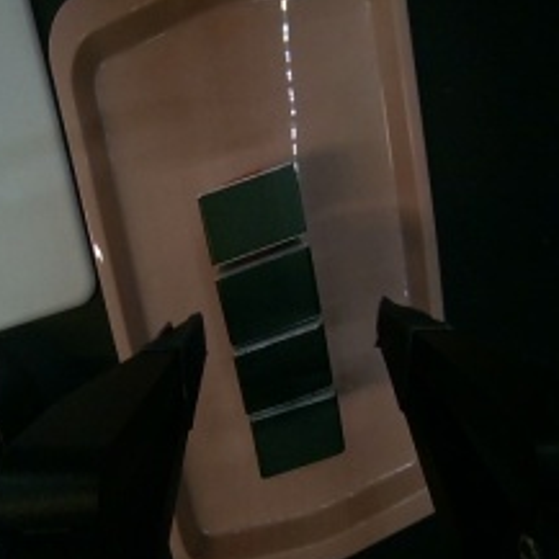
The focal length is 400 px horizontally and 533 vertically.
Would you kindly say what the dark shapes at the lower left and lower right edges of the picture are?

They appear to be the two fingers of the gripper.

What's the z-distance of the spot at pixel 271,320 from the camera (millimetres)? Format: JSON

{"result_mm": 155}

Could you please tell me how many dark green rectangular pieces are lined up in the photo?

There are four dark green rectangular pieces.

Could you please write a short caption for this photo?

A row of dark green blocks rests on a pinkish tray between the fingers of a gripper.

